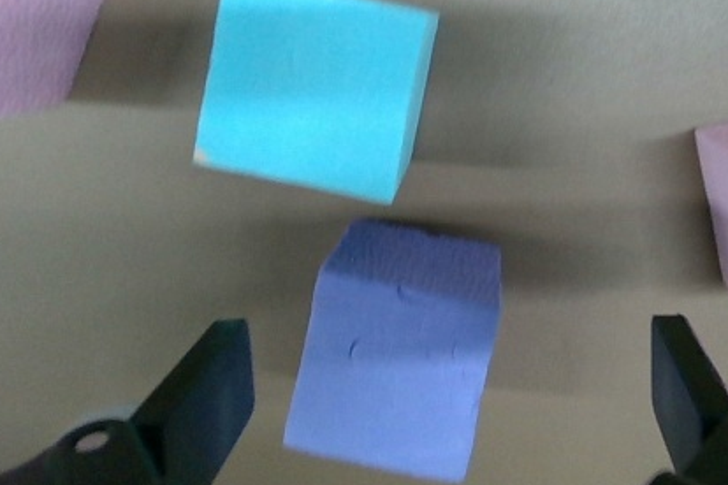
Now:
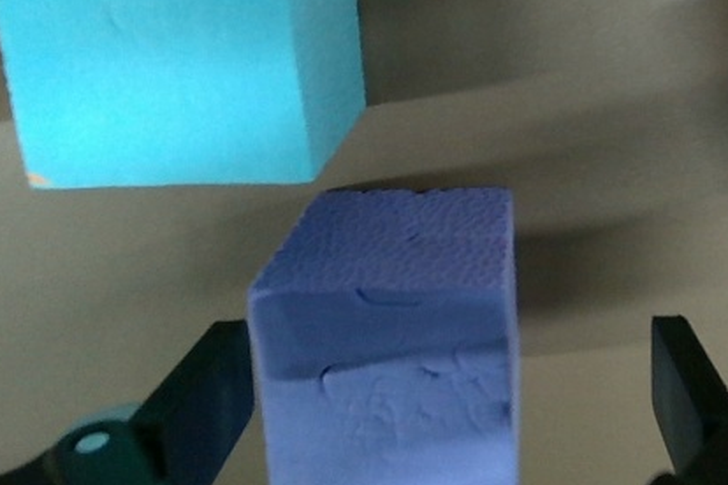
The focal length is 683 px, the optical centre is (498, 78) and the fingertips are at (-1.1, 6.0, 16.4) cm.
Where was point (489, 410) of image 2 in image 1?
[466, 400]
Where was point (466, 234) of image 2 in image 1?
[470, 270]
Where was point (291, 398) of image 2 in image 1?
[325, 356]
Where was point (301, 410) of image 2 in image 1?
[330, 367]
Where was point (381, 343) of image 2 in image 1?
[402, 330]
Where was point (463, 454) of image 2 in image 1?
[437, 429]
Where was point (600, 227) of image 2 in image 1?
[557, 295]
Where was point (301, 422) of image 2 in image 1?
[327, 377]
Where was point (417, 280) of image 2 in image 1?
[439, 291]
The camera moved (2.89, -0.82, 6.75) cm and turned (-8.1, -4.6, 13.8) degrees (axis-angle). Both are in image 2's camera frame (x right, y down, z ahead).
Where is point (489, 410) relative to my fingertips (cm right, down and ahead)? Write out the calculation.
In image 1: (466, 400)
Lens distortion: small
Without the rotation = (466, 400) rotated by (8.1, 4.6, -13.8) degrees = (583, 282)
Disparity in y = 282 − 410 = -128 px
Pixels from centre = 282 − 78 = 204 px
Depth = (focal length × move down − pixels from centre × move ahead) / disparity = (683 × (-0.82) − 204 × 6.75) / (-128) = (-560.06 − 1377) / (-128) = -1937.06 / (-128) = 15.1 cm
Right of the camera = (x − centre x) × depth / focal length = (489 − 498) × 15.1 / 683 = -0.2 cm
Down from the camera = (y − centre y) × depth / focal length = (410 − 78) × 15.1 / 683 = 7.3 cm
From the fingertips = (right, down, depth) − fingertips = (-0.2, 7.3, 15.1) − (-1.1, 6.0, 16.4) = (0.9, 1.3, -1.3) cm
Between the fingers? maybe
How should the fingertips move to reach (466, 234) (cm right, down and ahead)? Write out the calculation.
In image 1: (470, 270)
Lens distortion: small
Without the rotation = (470, 270) rotated by (8.1, 4.6, -13.8) degrees = (558, 165)
Disparity in x = 558 − 466 = 92 px
Pixels from centre = 558 − 498 = 60 px
Depth = (focal length × move right − pixels from centre × move ahead) / disparity = (683 × 2.89 − 60 × 6.75) / 92 = (1973.87 − 405) / 92 = 1568.87 / 92 = 17.1 cm
Right of the camera = (x − centre x) × depth / focal length = (466 − 498) × 17.1 / 683 = -0.8 cm
Down from the camera = (y − centre y) × depth / focal length = (234 − 78) × 17.1 / 683 = 3.9 cm
From the fingertips = (right, down, depth) − fingertips = (-0.8, 3.9, 17.1) − (-1.1, 6.0, 16.4) = (0.3, -2.1, 0.7) cm
Between the fingers? no
